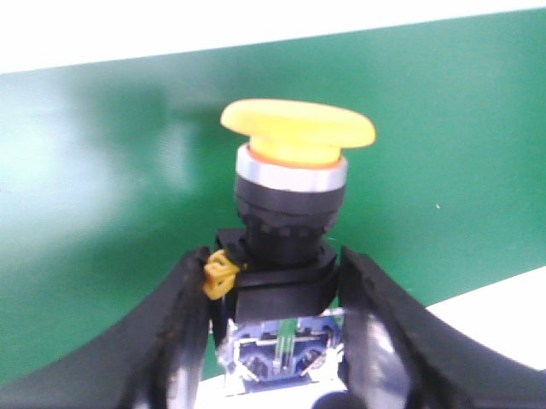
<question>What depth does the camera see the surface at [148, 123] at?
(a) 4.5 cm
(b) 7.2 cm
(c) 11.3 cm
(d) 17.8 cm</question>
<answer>d</answer>
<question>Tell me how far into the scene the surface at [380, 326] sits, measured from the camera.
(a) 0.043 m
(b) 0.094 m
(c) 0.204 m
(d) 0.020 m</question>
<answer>b</answer>
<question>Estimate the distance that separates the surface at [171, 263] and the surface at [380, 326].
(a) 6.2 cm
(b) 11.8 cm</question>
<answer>b</answer>
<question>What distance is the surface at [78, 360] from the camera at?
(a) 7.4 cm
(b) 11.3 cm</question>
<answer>a</answer>
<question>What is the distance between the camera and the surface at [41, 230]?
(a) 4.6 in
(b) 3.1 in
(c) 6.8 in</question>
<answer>c</answer>
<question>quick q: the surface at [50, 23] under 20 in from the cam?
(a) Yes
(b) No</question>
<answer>a</answer>
